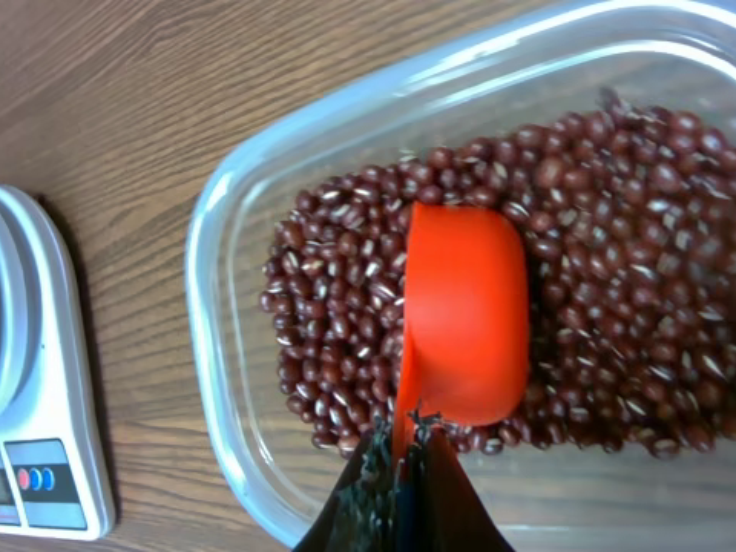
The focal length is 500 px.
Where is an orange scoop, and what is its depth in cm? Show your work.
Location: (468, 327)
Edges: (459, 422), (476, 208)
Apparent size = √((476 − 459)² + (422 − 208)²) = 215 px
Actual size ≈ 5.4 cm
Distance = focal length × actual size ÷ apparent size = 500 × 5.4 ÷ 215 = 12.6 cm
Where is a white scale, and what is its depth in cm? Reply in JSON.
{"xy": [25, 445], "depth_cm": 29.4}
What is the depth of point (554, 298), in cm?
13.3
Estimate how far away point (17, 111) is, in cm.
33.0
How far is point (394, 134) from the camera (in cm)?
13.0
